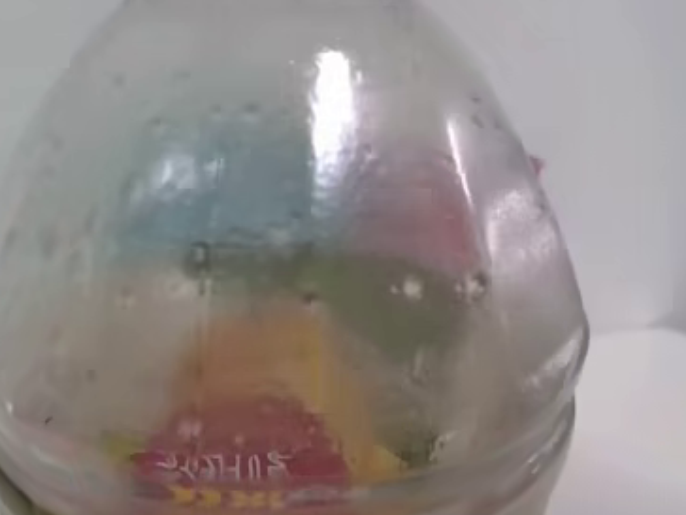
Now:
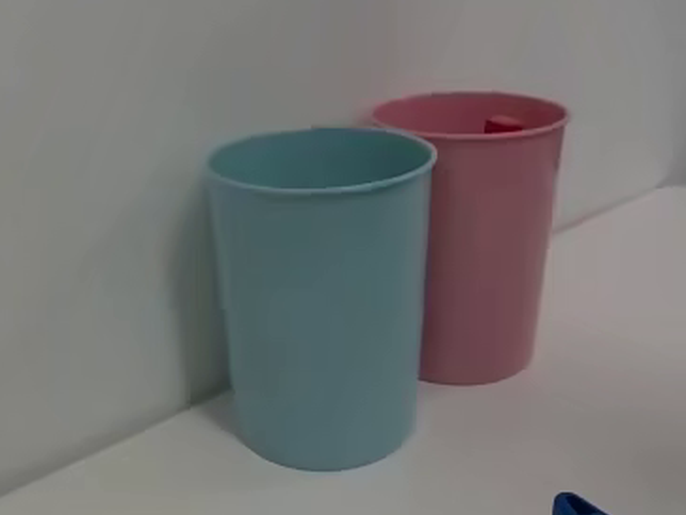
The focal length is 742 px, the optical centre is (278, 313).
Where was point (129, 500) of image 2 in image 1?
out of view
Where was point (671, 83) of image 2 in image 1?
[682, 217]
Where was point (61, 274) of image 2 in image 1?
out of view
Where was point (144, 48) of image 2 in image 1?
out of view
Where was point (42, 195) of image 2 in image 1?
out of view
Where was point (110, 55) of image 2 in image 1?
out of view
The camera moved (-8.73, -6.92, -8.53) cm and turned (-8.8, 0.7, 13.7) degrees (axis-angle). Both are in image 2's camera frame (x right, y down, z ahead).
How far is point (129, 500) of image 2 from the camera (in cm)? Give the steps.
Same point in image 1: out of view, so can't triangulate
Depth by eye ≈ 54.6 cm
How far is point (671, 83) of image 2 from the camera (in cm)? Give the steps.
Same point in image 1: (682, 217)
Lens distortion: small
Corrected for the turn = (682, 217) rotated by (8.8, -0.7, -13.7) degrees = (638, 3)
Shift in y = 3 − 83 = -80 px
Pixels from centre = 3 − 313 = -310 px
Depth = (focal length × move down − pixels from centre × move ahead) / shift = (742 × (-6.92) − (-310) × (-8.53)) / (-80) = (-5134.64 − 2644.3) / (-80) = -7778.94 / (-80) = 97.2 cm
